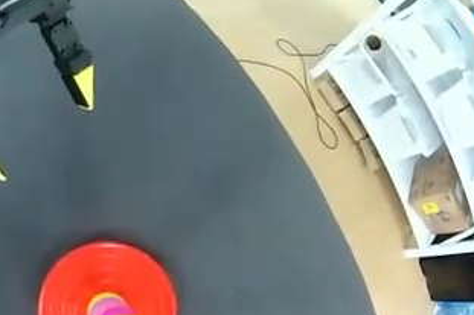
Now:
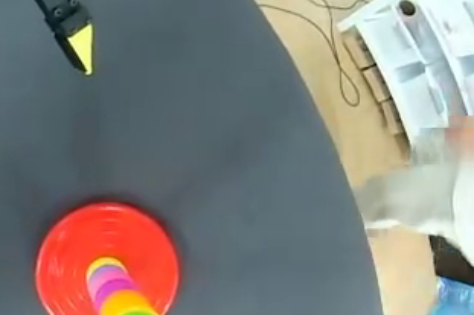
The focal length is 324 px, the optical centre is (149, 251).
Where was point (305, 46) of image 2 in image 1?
[282, 94]
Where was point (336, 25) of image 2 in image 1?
[309, 72]
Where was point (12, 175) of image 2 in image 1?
[15, 215]
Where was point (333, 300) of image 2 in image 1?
out of view
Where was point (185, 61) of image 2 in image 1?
[171, 108]
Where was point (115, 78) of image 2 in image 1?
[112, 119]
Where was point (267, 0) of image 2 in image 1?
[244, 55]
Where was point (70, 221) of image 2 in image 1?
[70, 259]
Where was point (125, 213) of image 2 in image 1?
[123, 250]
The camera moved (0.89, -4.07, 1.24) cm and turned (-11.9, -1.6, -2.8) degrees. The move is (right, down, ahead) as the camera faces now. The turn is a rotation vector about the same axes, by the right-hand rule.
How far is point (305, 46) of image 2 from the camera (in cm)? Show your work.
Same point in image 1: (282, 94)
Lens distortion: too large to triangulate
Depth ≈ 107.6 cm
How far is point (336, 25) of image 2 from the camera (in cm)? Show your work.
Same point in image 1: (309, 72)
Lens distortion: too large to triangulate
Depth ≈ 106.3 cm
